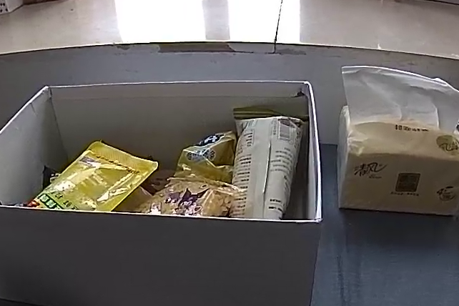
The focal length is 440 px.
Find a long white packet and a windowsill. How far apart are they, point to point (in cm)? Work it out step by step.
Long white packet: pixel (265, 140), depth ≈ 38.2 cm
Windowsill: pixel (226, 8), depth ≈ 61.9 cm
Offset in the image plane ≈ 23.6 cm
Depth offset = 61.9 − 38.2 = 23.7 cm
Distance = √(offset in the image plane² + depth offset²) = √(23.6² + 23.7²) = 33.4 cm
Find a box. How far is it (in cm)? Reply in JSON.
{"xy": [166, 269], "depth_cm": 30.8}
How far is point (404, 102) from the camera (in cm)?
38.4
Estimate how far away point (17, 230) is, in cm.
31.6
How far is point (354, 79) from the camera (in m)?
0.401
